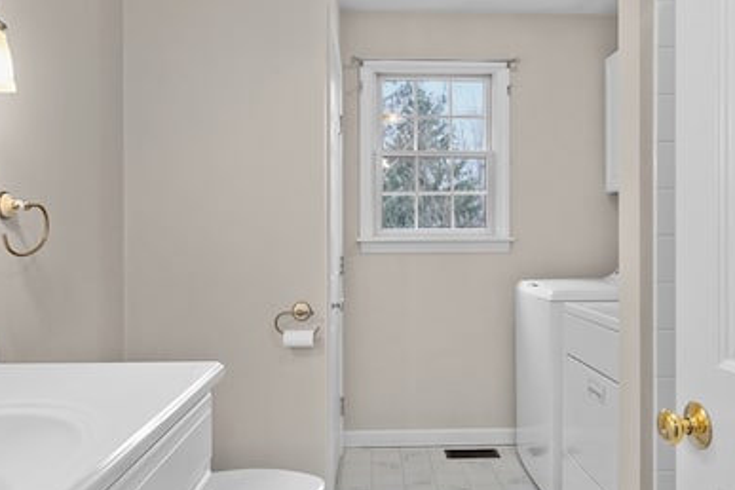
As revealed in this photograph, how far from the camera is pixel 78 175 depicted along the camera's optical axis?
6.48ft

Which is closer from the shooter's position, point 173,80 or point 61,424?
point 61,424

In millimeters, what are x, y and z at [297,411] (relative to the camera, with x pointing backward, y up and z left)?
(-2330, -597, 249)

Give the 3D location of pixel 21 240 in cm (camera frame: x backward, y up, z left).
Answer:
(-166, 1, 87)

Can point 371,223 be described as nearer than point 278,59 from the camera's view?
No

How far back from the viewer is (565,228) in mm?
3489

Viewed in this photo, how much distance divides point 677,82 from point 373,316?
2.66 meters

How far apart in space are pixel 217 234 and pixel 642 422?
1.60 m

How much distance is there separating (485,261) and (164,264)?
5.86 ft

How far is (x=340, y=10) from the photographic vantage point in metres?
3.43

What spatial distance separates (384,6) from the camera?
133 inches

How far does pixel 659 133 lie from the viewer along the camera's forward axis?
3.74ft

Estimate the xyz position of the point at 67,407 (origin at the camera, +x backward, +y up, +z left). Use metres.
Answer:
(-1.10, -0.27, 0.50)

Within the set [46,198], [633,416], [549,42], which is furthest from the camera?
[549,42]

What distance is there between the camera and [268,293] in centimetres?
233

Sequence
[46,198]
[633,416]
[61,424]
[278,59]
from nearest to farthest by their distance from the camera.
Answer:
[61,424], [633,416], [46,198], [278,59]

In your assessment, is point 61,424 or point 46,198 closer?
point 61,424

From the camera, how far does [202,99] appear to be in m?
2.31

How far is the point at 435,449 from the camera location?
3451mm

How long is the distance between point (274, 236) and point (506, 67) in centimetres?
183

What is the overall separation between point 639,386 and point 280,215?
1.44 m

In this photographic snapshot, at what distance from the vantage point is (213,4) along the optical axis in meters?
2.30

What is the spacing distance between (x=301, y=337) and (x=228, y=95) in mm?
894
